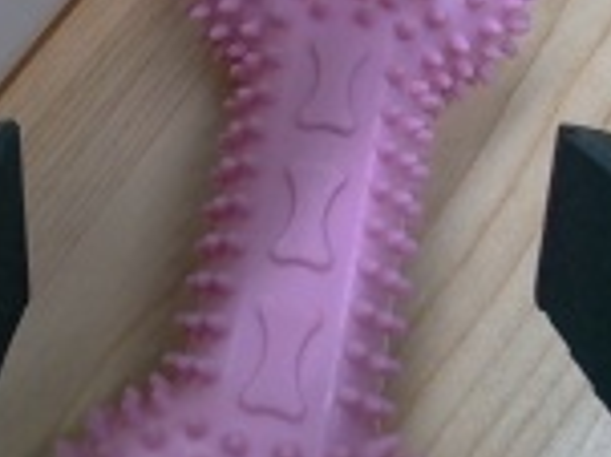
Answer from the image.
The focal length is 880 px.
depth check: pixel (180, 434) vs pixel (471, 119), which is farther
Pixel (471, 119) is further.
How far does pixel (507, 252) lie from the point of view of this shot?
Looks like 15.4 cm.
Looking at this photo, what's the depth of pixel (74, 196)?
I'd say 15.6 cm.
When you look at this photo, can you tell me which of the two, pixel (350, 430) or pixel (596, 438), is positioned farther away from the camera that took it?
Pixel (596, 438), it's more distant.
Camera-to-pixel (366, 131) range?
About 13.0 cm.
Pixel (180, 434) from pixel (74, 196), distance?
Estimated: 5.5 cm.
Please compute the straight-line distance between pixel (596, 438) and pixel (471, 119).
Around 5.6 cm.
